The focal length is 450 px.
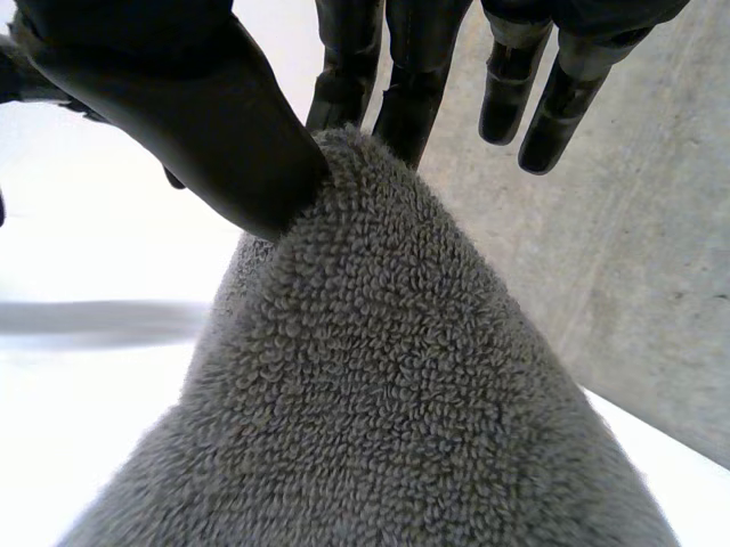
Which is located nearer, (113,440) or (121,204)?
(113,440)

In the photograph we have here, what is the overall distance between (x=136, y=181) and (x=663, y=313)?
2.526 ft

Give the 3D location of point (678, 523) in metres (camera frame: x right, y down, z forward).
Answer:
(0.263, 0.211, 0.369)

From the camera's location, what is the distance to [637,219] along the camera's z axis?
538 mm

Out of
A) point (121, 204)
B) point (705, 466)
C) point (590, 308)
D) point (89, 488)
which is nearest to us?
point (89, 488)

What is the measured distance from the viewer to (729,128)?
0.474 meters

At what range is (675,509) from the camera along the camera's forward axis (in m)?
0.386

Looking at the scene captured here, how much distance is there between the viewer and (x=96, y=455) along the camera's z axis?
0.927 feet

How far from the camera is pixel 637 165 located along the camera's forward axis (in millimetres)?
538

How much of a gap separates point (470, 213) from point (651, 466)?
0.412 metres

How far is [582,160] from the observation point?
0.587m

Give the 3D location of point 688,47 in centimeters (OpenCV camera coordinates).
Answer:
(36.8, -25.1, 50.1)

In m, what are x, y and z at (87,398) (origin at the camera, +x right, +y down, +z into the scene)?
(-0.203, 0.096, 0.330)

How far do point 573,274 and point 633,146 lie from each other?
172mm

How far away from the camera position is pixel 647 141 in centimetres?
53.0

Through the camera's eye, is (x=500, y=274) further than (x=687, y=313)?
Yes

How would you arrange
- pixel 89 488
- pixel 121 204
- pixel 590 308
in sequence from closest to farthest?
pixel 89 488 < pixel 590 308 < pixel 121 204

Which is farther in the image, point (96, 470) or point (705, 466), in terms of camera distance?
point (705, 466)

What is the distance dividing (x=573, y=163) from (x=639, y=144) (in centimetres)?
8.0

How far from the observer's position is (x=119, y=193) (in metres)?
0.718

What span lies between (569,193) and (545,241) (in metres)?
0.071

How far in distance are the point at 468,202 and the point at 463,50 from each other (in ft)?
0.819

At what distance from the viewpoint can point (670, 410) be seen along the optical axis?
20.12 inches
